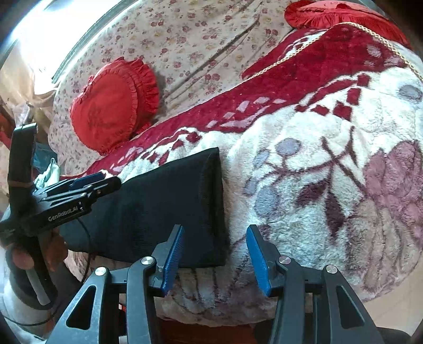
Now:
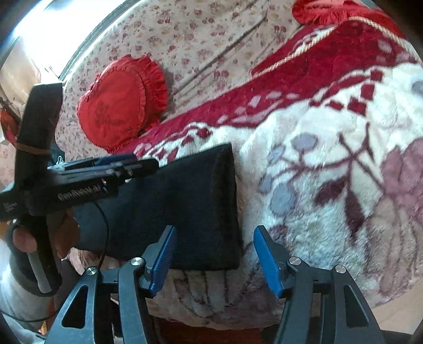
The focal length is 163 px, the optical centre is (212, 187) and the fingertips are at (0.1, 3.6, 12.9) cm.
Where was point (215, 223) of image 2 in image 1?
[204, 224]
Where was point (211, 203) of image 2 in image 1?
[200, 205]
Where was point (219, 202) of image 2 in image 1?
[207, 204]
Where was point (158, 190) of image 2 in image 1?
[150, 193]
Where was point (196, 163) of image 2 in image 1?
[186, 166]
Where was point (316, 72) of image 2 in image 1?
[304, 77]
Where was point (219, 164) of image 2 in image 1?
[207, 168]
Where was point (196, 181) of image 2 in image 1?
[185, 185]
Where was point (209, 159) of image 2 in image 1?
[198, 163]
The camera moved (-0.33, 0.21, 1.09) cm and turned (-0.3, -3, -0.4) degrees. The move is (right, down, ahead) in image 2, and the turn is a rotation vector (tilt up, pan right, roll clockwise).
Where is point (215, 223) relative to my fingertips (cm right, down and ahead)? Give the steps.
In image 1: (204, 224)
Lens distortion: small
Corrected for the turn = (204, 224) rotated by (0.3, 3, 0.4) degrees = (212, 223)
Disparity in x = 212 − 215 = -3 px, too small to triangulate
Depth ≈ 12.6 cm
Right of the camera = (x − centre x) × depth ÷ focal length = (215 − 212) × 12.6 ÷ 163 = 0.2 cm
Down from the camera = (y − centre y) × depth ÷ focal length = (223 − 187) × 12.6 ÷ 163 = 2.8 cm
From the fingertips = (right, down, depth) − fingertips = (0.2, 2.8, 12.6) − (0.1, 3.6, 12.9) = (0.1, -0.8, -0.3) cm
Between the fingers? yes
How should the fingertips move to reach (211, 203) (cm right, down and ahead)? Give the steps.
In image 1: (200, 205)
Lens distortion: small
Corrected for the turn = (200, 205) rotated by (0.3, 3, 0.4) degrees = (208, 204)
Disparity in x = 208 − 211 = -3 px, too small to triangulate
Depth ≈ 13.4 cm
Right of the camera = (x − centre x) × depth ÷ focal length = (211 − 212) × 13.4 ÷ 163 = -0.1 cm
Down from the camera = (y − centre y) × depth ÷ focal length = (203 − 187) × 13.4 ÷ 163 = 1.3 cm
From the fingertips = (right, down, depth) − fingertips = (-0.1, 1.3, 13.4) − (0.1, 3.6, 12.9) = (-0.2, -2.3, 0.5) cm
Between the fingers? no
